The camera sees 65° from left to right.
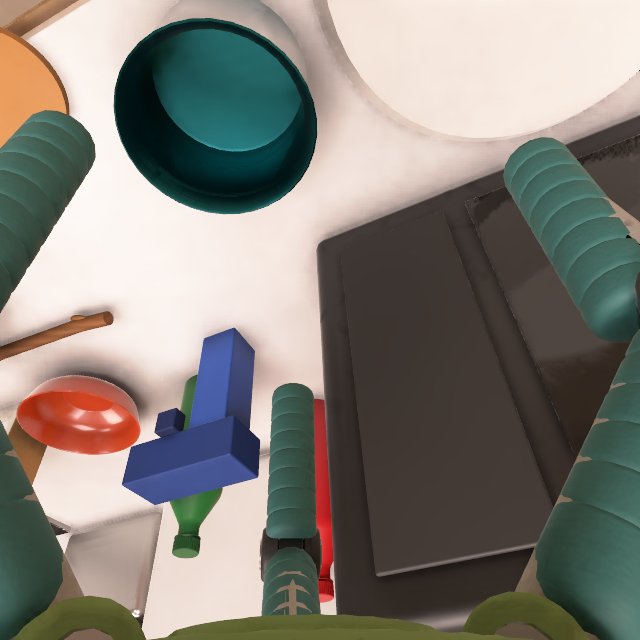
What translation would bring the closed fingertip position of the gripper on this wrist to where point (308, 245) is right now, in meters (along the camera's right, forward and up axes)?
(-0.007, 0.394, 0.061)

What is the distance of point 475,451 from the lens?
29.6cm

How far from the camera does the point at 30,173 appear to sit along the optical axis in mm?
84

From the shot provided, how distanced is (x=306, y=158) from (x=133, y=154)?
0.12m

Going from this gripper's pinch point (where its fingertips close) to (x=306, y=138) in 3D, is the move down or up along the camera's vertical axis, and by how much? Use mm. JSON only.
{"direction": "up", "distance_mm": 111}

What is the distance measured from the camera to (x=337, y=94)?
0.41 metres

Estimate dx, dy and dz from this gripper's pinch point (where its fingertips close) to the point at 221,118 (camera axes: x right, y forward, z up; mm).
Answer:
(-77, 292, 152)

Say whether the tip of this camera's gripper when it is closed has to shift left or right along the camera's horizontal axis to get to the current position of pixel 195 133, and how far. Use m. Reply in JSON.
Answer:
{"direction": "left", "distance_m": 0.101}

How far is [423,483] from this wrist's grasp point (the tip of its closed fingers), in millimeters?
213

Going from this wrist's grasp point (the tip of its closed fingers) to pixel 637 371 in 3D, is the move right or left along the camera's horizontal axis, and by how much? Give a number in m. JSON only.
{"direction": "right", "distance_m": 0.047}

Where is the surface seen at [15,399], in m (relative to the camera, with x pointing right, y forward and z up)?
(-0.417, 0.690, -0.109)

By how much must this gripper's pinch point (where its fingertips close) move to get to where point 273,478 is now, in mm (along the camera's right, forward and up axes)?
(-8, 15, -62)

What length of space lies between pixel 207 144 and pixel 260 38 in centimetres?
15.0

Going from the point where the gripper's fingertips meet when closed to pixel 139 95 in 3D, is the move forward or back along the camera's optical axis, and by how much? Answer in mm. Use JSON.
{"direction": "forward", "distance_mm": 229}

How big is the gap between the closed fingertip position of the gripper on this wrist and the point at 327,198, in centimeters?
36.9

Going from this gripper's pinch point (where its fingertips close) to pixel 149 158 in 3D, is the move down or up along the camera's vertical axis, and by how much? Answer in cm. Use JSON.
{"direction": "up", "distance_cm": 10.0}

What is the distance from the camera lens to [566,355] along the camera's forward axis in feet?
1.02

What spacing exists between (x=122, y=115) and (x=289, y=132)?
0.446ft

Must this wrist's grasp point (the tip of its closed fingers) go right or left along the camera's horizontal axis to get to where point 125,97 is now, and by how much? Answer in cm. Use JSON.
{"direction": "left", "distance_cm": 12.1}

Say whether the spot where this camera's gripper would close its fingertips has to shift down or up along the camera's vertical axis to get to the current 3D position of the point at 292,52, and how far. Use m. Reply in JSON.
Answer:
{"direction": "up", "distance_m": 0.167}
